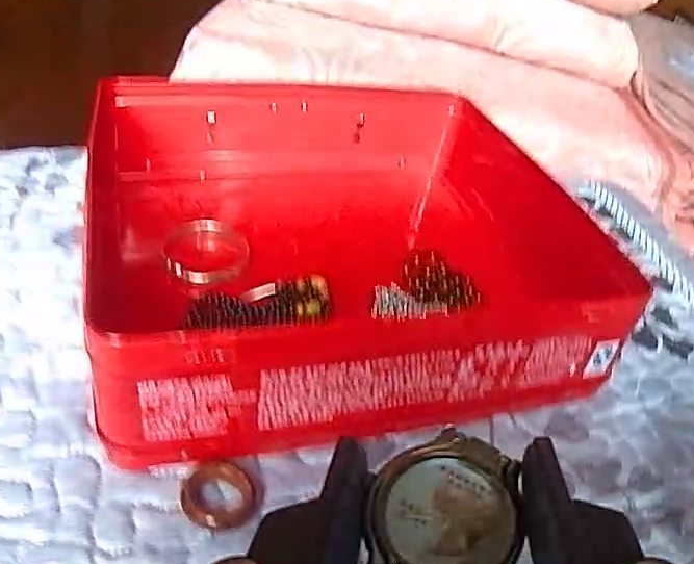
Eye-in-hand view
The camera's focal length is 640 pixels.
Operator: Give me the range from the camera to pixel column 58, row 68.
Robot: Roughly 1.827 meters.
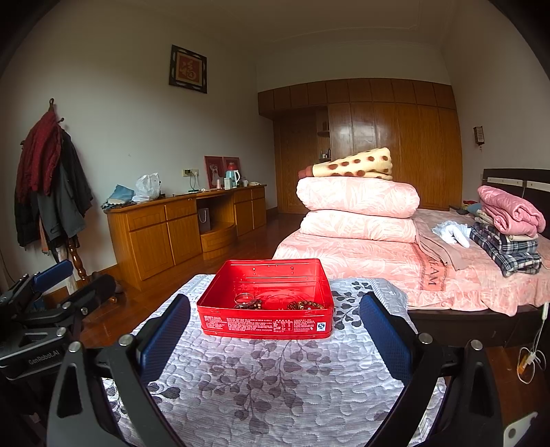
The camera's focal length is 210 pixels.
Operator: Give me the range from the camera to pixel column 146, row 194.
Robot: Roughly 1.549 meters.
